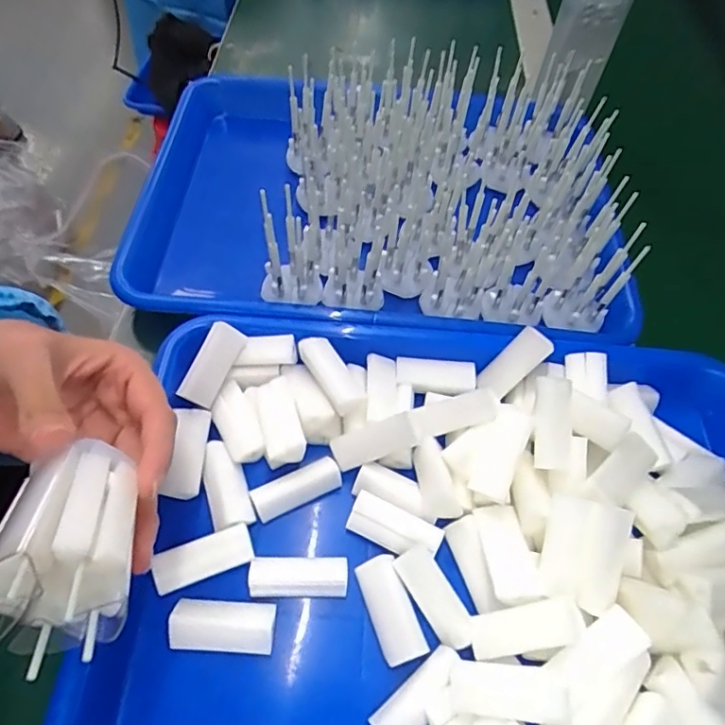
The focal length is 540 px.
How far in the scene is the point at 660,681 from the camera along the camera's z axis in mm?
218

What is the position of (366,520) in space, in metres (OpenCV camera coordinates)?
(0.002, 0.078, 0.264)

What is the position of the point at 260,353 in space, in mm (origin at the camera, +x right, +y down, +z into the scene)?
(-58, -5, 306)

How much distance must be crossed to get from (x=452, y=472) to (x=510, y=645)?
8.2 cm

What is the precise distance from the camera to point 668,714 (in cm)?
21.4

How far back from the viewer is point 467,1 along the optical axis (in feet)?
2.186

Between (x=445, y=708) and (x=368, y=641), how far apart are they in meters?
0.043

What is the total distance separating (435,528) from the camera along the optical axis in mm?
258

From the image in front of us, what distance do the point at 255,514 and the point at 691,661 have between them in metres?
0.198

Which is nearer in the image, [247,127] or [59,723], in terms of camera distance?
[59,723]

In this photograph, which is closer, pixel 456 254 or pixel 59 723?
pixel 59 723

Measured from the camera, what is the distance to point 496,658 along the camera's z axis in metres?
0.223

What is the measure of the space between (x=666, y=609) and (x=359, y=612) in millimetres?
128

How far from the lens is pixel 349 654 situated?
0.795 feet

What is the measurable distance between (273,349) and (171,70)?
85.8 centimetres

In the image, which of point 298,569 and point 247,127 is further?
point 247,127

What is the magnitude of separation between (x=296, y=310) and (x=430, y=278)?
0.307ft

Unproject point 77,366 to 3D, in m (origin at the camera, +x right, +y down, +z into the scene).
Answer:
(-0.126, 0.002, 0.235)

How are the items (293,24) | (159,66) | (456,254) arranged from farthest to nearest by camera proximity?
1. (159,66)
2. (293,24)
3. (456,254)

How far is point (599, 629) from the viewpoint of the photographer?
0.727 ft

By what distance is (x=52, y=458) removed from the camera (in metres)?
0.190

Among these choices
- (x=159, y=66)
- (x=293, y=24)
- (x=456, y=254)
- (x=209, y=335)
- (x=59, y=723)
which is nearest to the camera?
(x=59, y=723)

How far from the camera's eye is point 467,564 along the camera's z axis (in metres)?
0.260
